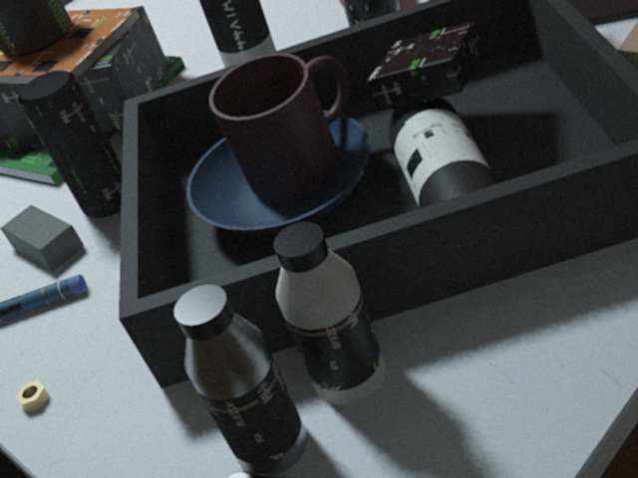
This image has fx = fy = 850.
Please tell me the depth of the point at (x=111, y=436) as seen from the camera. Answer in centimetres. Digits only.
58.8
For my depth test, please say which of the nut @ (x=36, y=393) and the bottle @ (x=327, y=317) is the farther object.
nut
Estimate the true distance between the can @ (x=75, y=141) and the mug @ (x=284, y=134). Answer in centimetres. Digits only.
19.8
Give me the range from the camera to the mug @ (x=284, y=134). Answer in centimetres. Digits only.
66.5
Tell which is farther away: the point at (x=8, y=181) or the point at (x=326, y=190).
point at (x=8, y=181)
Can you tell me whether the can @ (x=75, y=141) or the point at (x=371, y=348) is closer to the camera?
point at (x=371, y=348)
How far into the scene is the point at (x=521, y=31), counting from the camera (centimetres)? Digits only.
80.4
